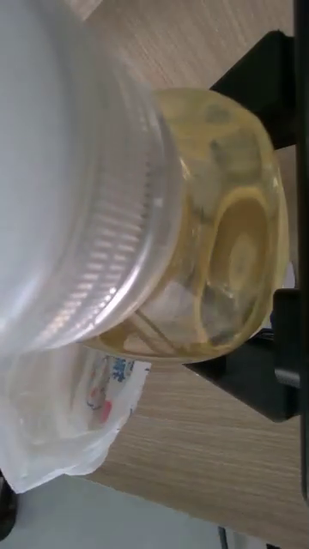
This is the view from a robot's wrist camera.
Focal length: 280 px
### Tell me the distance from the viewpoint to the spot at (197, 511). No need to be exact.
The spot at (197, 511) sits 27cm from the camera.

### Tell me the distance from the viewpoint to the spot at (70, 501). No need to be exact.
Measured from the camera, the spot at (70, 501) is 135cm away.

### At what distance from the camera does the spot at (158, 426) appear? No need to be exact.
From where the picture was taken, the spot at (158, 426) is about 32cm away.

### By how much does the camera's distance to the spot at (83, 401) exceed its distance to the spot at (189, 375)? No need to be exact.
Compared with the spot at (189, 375), the spot at (83, 401) is farther from the lens by 7cm.

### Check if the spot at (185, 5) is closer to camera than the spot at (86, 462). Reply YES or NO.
YES

